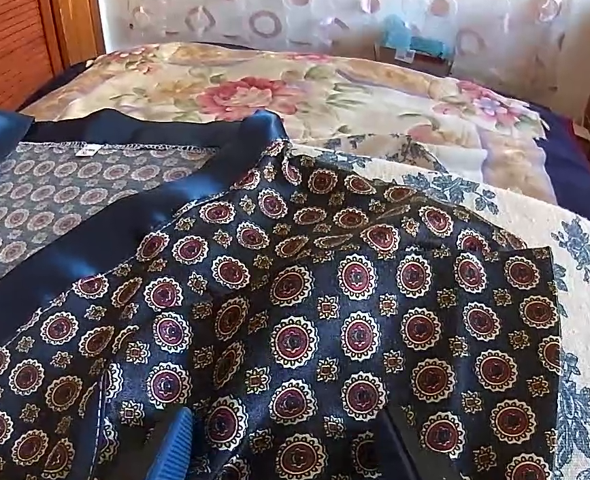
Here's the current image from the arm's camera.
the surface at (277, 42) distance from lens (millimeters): 1774
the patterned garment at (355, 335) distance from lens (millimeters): 121
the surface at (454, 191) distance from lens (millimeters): 195
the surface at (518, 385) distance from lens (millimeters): 109
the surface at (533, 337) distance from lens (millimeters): 120
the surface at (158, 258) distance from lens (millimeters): 149
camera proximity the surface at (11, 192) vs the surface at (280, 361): surface at (280, 361)
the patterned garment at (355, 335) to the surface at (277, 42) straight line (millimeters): 1902
